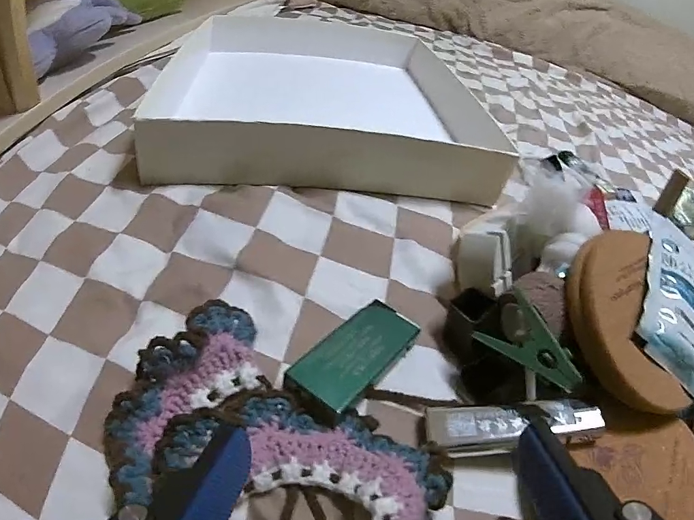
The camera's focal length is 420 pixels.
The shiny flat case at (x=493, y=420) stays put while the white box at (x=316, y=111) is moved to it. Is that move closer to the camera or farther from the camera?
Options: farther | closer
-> closer
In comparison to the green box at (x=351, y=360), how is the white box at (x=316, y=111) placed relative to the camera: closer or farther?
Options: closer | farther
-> farther
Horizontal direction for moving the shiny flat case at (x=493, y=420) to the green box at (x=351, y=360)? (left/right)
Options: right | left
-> left
